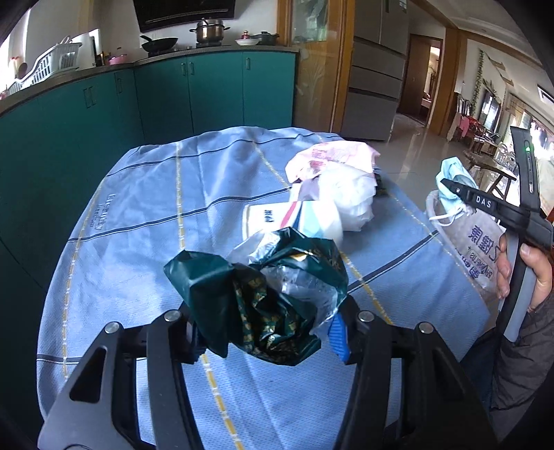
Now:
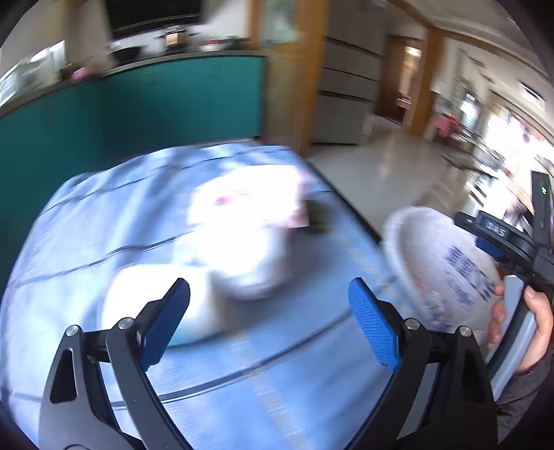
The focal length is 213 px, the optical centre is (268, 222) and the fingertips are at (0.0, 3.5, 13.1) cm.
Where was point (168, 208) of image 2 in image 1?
[259, 171]
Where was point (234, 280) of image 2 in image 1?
[348, 211]
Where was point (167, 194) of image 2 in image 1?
[253, 161]
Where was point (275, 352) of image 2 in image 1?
[373, 271]
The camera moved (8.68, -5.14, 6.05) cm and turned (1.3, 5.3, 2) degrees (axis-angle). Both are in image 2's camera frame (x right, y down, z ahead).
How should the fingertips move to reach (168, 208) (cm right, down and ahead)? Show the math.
Match in image 1: (259, 171)
Lens distortion: too large to triangulate
Estimated depth: about 26.3 cm
Right of the camera: about -13.5 cm
Down from the camera: about -1.9 cm
Offset = (right, down, depth) - fingertips = (-13.5, -1.9, 26.3) - (0.0, 3.5, 13.1) = (-13.5, -5.4, 13.2) cm
Is that point where the fingertips would close? no
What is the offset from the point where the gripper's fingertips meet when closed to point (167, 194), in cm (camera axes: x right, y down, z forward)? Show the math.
Match in image 1: (253, 161)
Lens distortion: too large to triangulate
Estimated depth: about 28.3 cm
Right of the camera: about -14.7 cm
Down from the camera: about -4.1 cm
Offset = (right, down, depth) - fingertips = (-14.7, -4.1, 28.3) - (0.0, 3.5, 13.1) = (-14.7, -7.6, 15.2) cm
Is that point where the fingertips would close? no
